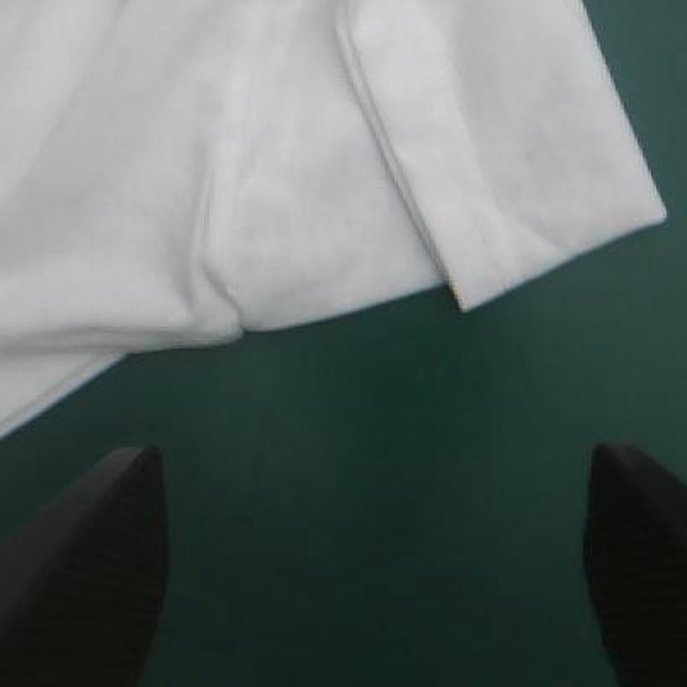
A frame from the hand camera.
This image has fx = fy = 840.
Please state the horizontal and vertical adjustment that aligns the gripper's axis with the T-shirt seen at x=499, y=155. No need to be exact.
Shift 4cm right and 2cm up.
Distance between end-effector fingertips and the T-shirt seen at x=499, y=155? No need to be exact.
15cm, roughly.
